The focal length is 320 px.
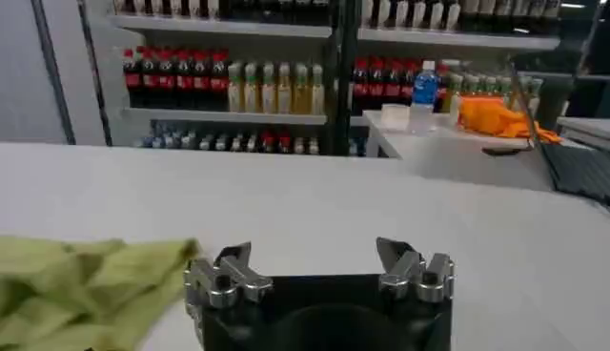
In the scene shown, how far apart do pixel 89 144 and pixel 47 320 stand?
83.63 inches

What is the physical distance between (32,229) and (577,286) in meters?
0.654

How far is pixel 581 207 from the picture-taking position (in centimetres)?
53.4

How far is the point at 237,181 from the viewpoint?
56.2cm

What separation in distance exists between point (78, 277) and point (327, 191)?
0.361m

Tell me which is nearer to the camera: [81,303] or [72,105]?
[81,303]

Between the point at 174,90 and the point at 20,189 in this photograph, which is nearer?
the point at 20,189

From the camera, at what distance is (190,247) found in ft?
1.202

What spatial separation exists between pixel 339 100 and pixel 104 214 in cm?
99.3

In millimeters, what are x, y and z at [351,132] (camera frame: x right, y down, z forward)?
(202, -234, 1499)

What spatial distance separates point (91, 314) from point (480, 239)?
45.6cm

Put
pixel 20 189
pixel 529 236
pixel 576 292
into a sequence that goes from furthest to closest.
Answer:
1. pixel 20 189
2. pixel 529 236
3. pixel 576 292

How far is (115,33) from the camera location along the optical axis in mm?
1295

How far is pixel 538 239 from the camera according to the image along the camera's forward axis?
1.423 ft

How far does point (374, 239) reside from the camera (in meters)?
0.414

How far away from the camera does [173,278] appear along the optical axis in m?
0.326

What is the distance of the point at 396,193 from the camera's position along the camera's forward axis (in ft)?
1.811

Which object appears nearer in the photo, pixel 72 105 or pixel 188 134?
pixel 188 134

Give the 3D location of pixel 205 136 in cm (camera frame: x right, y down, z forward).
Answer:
(-50.2, -21.7, 153.1)

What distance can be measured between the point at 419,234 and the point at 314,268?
0.167 meters

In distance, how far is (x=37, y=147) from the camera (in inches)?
26.44

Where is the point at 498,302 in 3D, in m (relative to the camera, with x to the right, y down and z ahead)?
(0.194, 0.124, 0.319)

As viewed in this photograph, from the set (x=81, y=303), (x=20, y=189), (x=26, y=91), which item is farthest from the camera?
(x=26, y=91)
